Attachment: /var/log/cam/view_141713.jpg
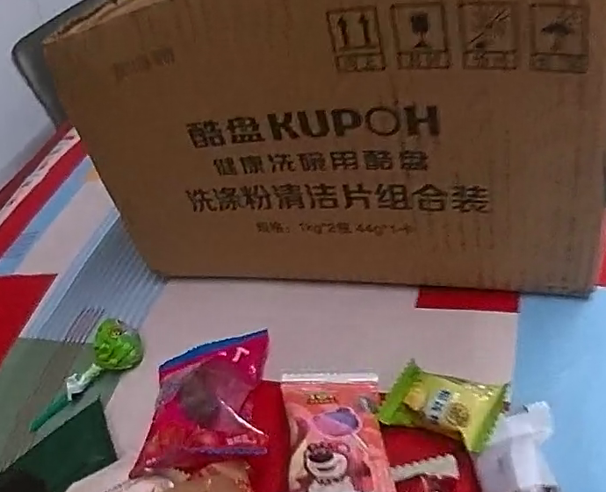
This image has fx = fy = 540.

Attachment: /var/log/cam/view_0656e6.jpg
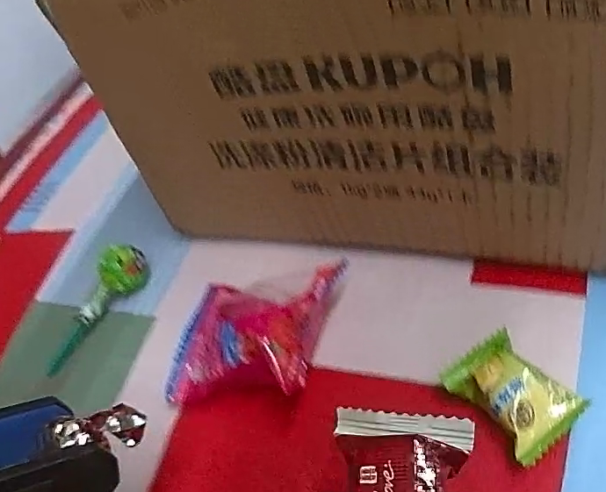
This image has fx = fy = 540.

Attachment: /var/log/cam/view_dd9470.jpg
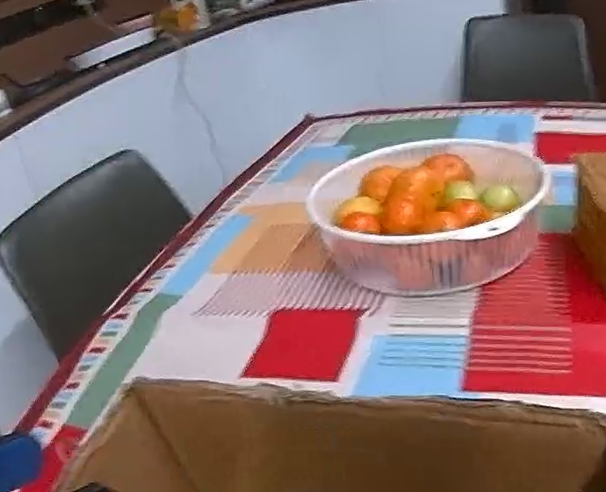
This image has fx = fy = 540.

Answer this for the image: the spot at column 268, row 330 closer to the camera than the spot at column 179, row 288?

yes

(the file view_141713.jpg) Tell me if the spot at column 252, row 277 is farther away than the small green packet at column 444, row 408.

yes

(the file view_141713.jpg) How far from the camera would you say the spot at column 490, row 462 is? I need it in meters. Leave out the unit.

0.162

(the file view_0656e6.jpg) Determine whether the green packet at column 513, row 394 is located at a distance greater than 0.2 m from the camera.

no

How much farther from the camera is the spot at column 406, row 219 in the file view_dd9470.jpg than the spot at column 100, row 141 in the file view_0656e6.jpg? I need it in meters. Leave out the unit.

0.089

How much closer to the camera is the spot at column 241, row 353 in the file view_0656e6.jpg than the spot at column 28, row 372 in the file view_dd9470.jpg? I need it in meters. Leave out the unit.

0.865

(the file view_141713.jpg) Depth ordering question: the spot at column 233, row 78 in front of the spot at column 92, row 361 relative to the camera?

yes

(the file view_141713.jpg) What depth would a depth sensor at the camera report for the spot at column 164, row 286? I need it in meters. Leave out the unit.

0.301

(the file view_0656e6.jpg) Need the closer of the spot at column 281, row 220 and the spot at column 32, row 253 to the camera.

spot at column 281, row 220

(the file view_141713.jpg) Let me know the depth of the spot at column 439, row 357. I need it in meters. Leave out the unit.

0.214

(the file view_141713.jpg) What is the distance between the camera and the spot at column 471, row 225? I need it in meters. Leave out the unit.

0.206

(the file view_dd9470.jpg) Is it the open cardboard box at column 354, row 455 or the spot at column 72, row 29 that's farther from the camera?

spot at column 72, row 29

